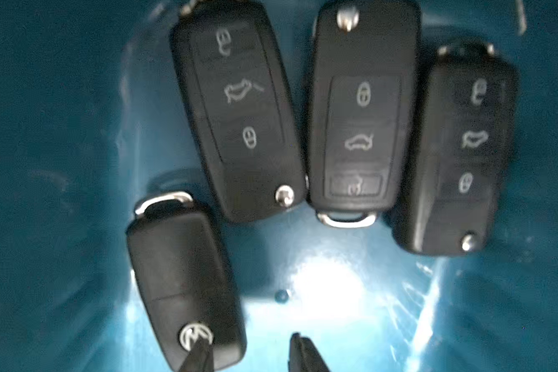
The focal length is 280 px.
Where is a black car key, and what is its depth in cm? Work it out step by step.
Location: (228, 64)
Opposite edges: (188, 116), (288, 89)
Size in the image = sqrt((288 - 188)**2 + (116 - 89)**2) = 104 px
Actual size ~ 3.0 cm
Depth = focal length * actual size / size in the image = 280 * 3.0 / 104 = 8.1 cm
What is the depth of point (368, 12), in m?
0.082
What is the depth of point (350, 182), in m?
0.093
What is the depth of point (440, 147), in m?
0.090
